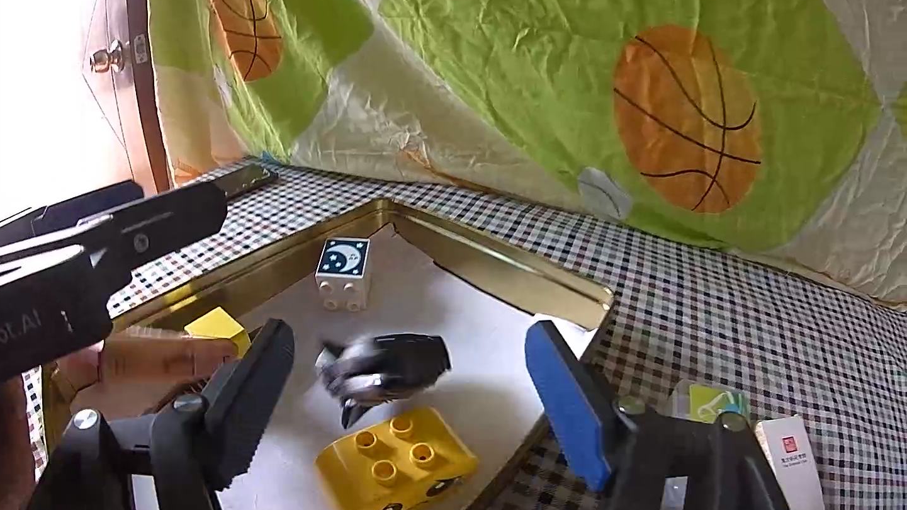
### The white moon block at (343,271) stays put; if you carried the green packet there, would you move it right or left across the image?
Left

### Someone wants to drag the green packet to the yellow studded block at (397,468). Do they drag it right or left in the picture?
Left

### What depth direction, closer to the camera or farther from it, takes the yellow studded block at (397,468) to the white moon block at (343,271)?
Farther

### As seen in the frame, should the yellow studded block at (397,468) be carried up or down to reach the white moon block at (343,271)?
Up

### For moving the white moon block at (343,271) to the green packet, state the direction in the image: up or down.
Down

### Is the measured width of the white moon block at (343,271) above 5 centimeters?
Nope

